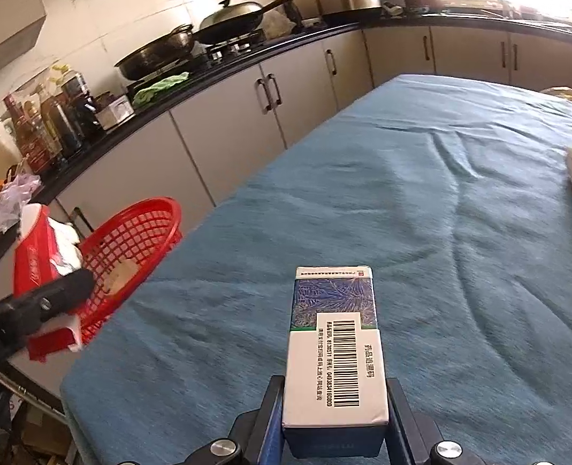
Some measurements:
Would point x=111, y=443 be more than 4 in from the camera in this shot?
yes

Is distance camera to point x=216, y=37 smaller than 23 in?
no

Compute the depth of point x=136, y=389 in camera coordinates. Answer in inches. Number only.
7.4

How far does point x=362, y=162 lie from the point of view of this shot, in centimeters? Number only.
31.7

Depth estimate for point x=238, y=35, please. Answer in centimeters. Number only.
122.7

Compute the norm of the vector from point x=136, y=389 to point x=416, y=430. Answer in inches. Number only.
7.4

